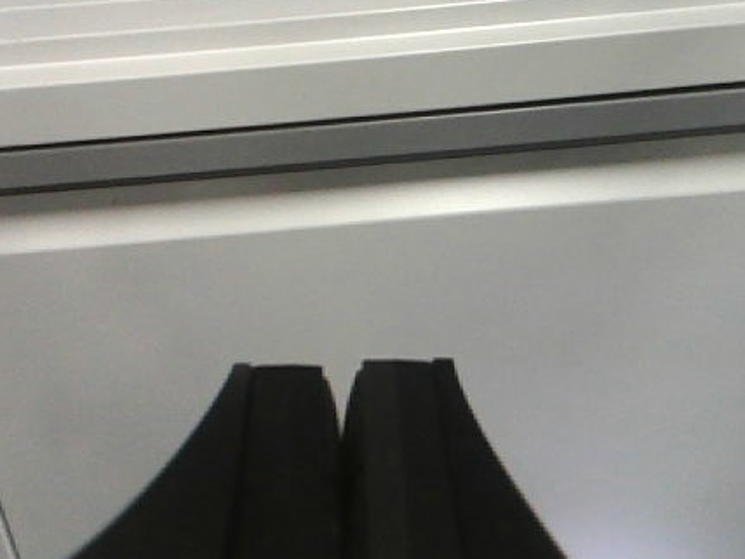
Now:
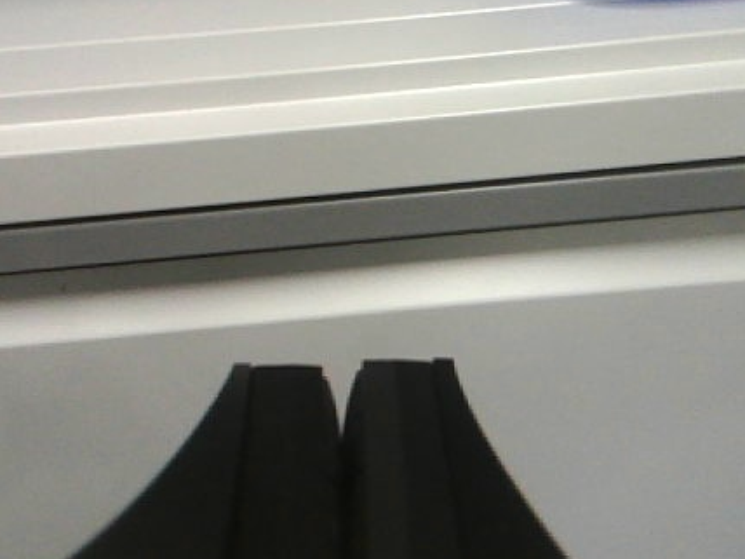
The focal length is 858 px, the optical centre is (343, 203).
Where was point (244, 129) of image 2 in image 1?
[267, 62]
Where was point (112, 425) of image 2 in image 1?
[153, 320]
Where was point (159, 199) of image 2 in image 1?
[196, 121]
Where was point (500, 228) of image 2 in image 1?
[479, 151]
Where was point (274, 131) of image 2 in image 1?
[291, 63]
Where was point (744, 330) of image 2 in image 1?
[685, 238]
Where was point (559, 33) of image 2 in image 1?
out of view
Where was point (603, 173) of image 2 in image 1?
[564, 101]
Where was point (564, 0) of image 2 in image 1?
out of view
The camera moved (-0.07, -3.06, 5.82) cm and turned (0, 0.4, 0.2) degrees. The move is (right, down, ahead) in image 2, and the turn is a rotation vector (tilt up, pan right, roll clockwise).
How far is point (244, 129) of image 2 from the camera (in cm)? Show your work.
In image 1: (267, 62)
Lens distortion: small
Corrected for the turn = (267, 62) rotated by (0, -0.4, -0.2) degrees = (260, 62)
Disparity in y = 62 - 129 = -67 px
Pixels from centre = 62 - 203 = -141 px
Depth = (focal length * move down - pixels from centre * move ahead) / disparity = (858 * (-3.06) - (-141) * 5.82) / (-67) = (-2625.48 - (-820.62)) / (-67) = -1804.86 / (-67) = 26.9 cm
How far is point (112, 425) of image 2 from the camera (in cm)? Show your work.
In image 1: (153, 320)
Lens distortion: small
Corrected for the turn = (153, 320) rotated by (0, -0.4, -0.2) degrees = (147, 321)
Disparity in y = 321 - 425 = -104 px
Pixels from centre = 321 - 203 = 118 px
Depth = (focal length * move down - pixels from centre * move ahead) / disparity = (858 * (-3.06) - 118 * 5.82) / (-104) = (-2625.48 - 686.76) / (-104) = -3312.24 / (-104) = 31.8 cm
